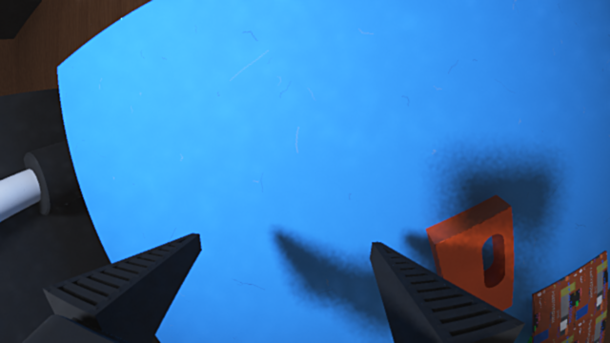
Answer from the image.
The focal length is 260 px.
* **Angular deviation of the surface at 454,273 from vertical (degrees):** 90
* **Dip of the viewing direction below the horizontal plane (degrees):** 72
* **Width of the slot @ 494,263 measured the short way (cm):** 2
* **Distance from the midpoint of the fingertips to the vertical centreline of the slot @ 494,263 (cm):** 16
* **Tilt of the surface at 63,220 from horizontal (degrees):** 90
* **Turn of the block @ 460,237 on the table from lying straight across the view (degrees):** 64
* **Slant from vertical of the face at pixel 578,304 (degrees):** 59
